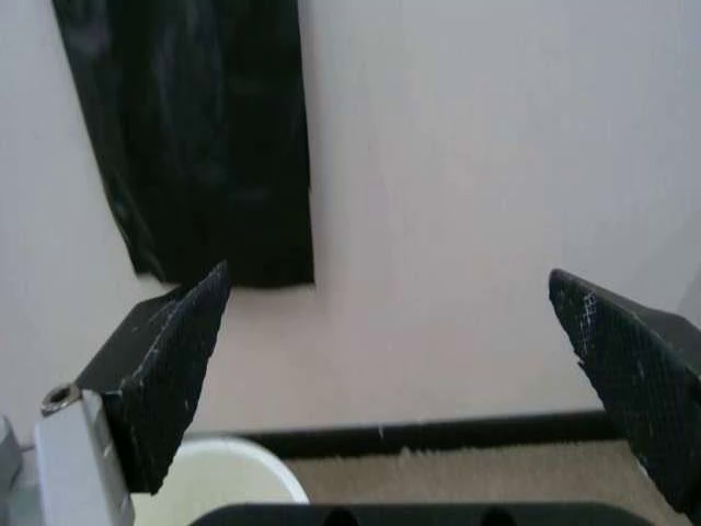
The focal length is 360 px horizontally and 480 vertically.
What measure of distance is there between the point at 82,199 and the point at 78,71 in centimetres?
15.7

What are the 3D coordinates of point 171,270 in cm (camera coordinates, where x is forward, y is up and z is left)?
(56.1, -0.5, 27.6)

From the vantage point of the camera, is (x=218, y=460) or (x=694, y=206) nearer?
(x=218, y=460)

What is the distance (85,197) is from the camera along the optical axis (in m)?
0.563

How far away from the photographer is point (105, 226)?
0.575 meters

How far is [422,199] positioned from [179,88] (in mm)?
364

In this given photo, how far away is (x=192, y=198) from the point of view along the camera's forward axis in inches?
20.30

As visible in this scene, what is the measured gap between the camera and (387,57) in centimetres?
49.6

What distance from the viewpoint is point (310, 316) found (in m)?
0.612

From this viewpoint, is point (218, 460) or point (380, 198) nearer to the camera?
point (218, 460)

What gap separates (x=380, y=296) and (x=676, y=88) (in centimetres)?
48.0

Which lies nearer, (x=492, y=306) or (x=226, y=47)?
(x=226, y=47)

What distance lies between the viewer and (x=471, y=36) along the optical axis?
0.486 meters

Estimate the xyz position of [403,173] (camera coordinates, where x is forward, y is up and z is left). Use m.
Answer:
(0.539, 0.105, -0.087)

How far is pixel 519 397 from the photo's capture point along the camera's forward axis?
2.126ft

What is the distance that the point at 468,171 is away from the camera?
1.760 ft

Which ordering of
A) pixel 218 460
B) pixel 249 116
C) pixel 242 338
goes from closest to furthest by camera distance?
pixel 218 460, pixel 249 116, pixel 242 338

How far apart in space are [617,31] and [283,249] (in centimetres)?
51.5

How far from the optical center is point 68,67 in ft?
1.673

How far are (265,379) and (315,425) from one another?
4.67 inches

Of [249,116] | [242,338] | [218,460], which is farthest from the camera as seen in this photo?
[242,338]

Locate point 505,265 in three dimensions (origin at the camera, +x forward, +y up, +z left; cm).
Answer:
(57.6, 0.0, -26.0)

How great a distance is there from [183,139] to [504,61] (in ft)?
1.496
